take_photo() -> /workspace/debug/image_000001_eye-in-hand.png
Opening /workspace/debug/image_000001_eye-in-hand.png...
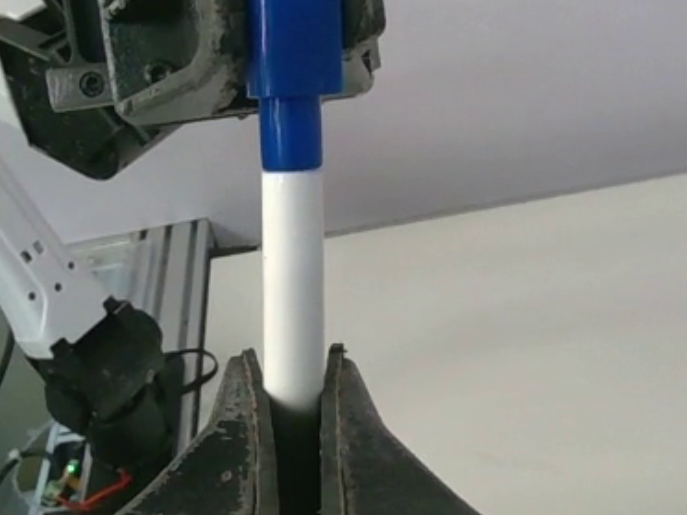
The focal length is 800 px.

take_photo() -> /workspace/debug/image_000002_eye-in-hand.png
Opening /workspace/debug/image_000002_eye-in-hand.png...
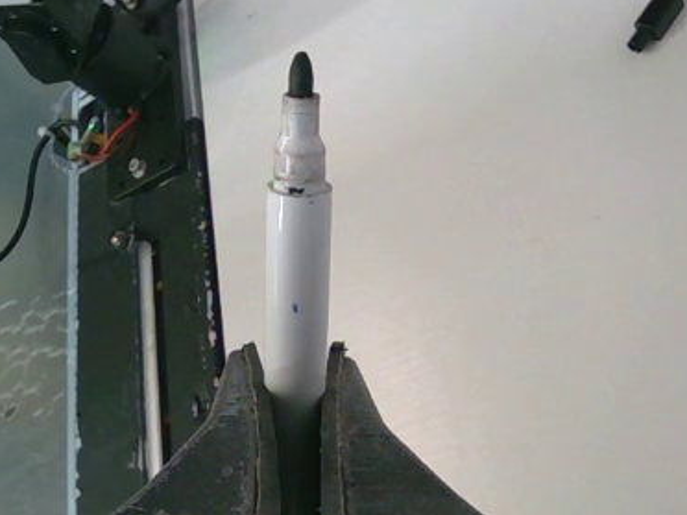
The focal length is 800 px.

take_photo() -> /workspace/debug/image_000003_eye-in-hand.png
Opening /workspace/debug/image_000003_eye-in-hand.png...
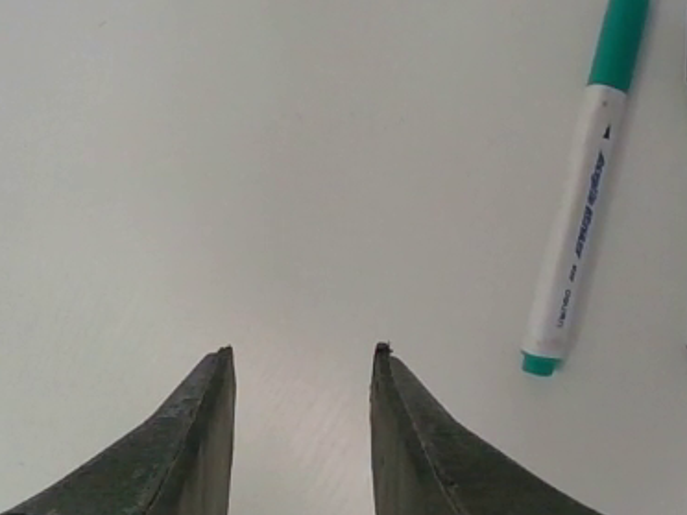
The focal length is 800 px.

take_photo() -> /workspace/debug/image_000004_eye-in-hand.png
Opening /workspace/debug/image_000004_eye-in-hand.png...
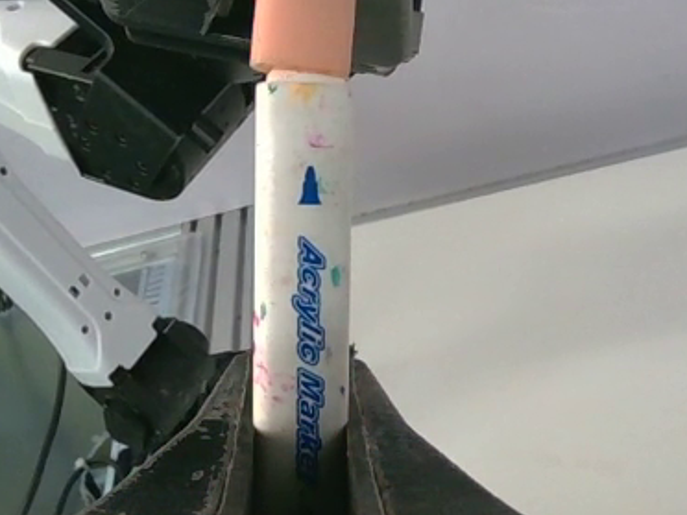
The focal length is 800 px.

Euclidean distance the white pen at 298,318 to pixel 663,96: 31.2 in.
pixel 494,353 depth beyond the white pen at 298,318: 21.8 in.
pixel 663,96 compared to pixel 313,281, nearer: Pixel 313,281.
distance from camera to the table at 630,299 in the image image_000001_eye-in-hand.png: 27.3 in.
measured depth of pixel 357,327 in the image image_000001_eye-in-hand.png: 28.4 in.
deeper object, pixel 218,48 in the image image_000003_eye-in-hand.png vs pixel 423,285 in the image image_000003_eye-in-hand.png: Pixel 218,48 in the image image_000003_eye-in-hand.png.
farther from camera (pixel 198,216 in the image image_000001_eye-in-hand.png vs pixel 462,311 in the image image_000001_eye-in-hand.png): Pixel 198,216 in the image image_000001_eye-in-hand.png.
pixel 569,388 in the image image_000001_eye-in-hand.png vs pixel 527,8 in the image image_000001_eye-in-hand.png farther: Pixel 527,8 in the image image_000001_eye-in-hand.png.
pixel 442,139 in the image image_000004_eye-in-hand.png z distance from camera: 32.8 in.
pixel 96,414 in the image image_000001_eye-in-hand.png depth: 21.7 in.
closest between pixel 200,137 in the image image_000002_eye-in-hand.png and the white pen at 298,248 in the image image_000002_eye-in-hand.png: The white pen at 298,248 in the image image_000002_eye-in-hand.png.
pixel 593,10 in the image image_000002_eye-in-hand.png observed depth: 17.4 in.
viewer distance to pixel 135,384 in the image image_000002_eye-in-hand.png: 20.0 in.
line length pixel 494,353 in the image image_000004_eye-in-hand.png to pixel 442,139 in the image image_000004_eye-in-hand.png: 10.5 in.
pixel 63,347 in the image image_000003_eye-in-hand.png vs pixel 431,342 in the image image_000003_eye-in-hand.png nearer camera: Pixel 431,342 in the image image_000003_eye-in-hand.png.
